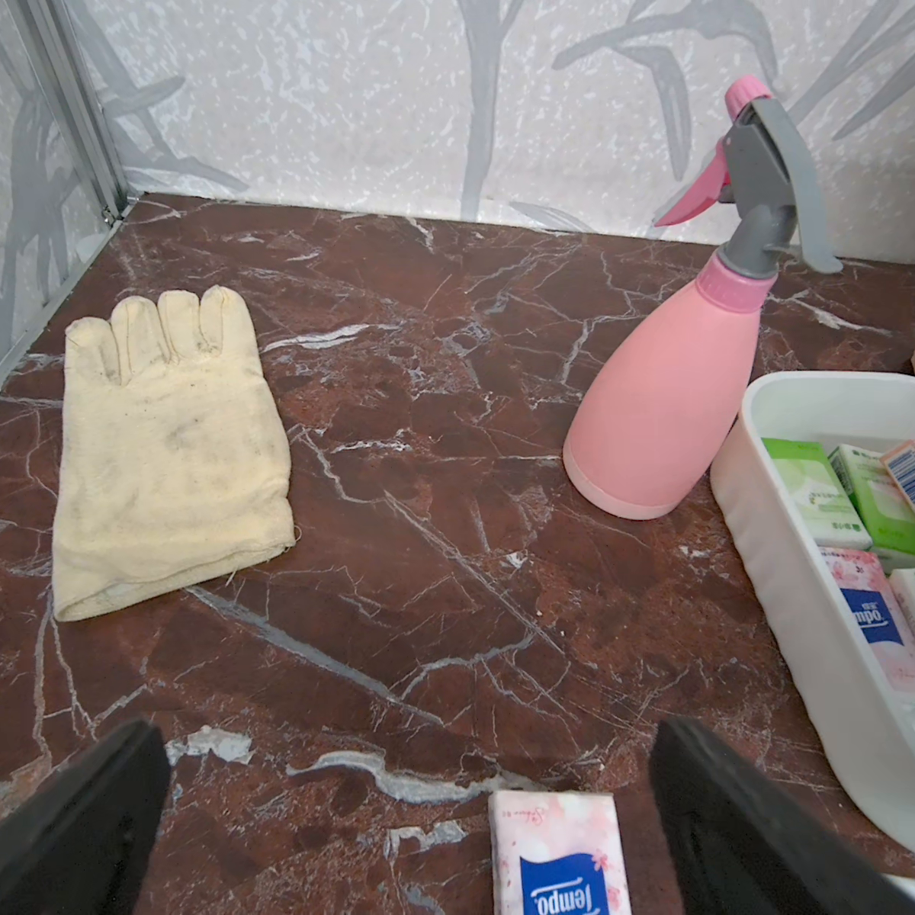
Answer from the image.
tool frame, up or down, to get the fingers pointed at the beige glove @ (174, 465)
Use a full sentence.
In the end effector's frame, pointing straight at the beige glove @ (174, 465) requires the gripper to move down.
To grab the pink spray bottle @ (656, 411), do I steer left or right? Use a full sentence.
With respect to the fingers, the pink spray bottle @ (656, 411) is located on the right.
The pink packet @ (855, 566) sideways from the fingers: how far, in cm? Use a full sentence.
Centering the tool tip on the pink packet @ (855, 566) calls for a sideways translation of 24.8 centimeters right.
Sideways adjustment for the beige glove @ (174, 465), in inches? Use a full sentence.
The lateral offset of the beige glove @ (174, 465) from the gripper fingertips is 5.9 inches left.
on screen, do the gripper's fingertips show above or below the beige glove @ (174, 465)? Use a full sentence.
The gripper's fingertips appear below the beige glove @ (174, 465) in the image.
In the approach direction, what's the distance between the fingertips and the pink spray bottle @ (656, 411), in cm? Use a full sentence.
Looking down the gripper's axis, the fingertips are behind the pink spray bottle @ (656, 411) by 19.1 centimeters.
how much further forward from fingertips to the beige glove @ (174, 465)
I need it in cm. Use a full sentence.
The approach-axis offset between the TCP and the beige glove @ (174, 465) is 22.9 centimeters.
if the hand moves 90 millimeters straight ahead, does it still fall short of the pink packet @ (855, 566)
Yes
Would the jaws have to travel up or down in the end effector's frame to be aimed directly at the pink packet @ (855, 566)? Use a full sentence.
In the tool frame, pointing straight at the pink packet @ (855, 566) requires the gripper to move down.
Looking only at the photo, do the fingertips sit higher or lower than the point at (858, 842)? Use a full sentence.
The fingertips are higher in the photo.
